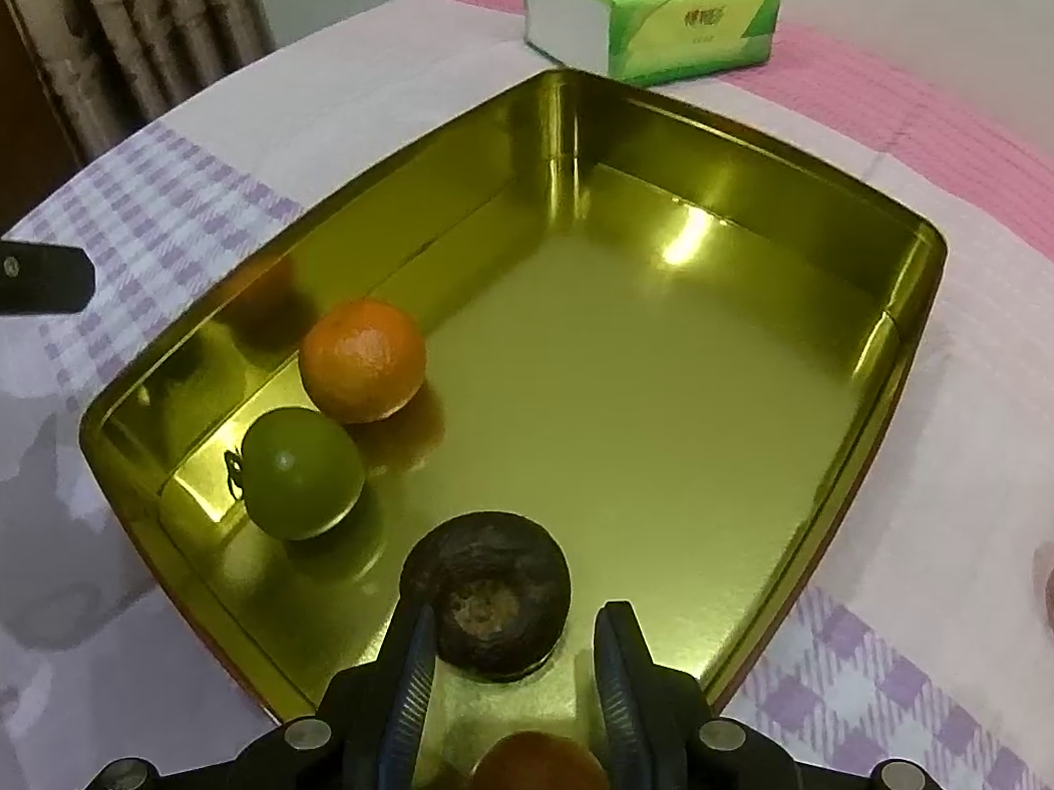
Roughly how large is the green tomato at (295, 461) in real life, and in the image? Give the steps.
Real span ≈ 3.6 cm
Endpoints: (278, 408), (320, 533)
Span in pixels = √((320 − 278)² + (533 − 408)²) = 132 px
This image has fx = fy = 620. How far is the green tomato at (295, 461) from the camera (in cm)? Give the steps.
Depth = focal length × real span ÷ span in pixels = 620 × 3.6 ÷ 132 = 16.9 cm
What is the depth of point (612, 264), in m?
0.222
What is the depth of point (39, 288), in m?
0.114
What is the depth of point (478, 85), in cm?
30.7
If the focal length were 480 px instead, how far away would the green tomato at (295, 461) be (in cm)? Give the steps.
Depth = focal length × real span ÷ span in pixels = 480 × 3.6 ÷ 132 = 13.1 cm
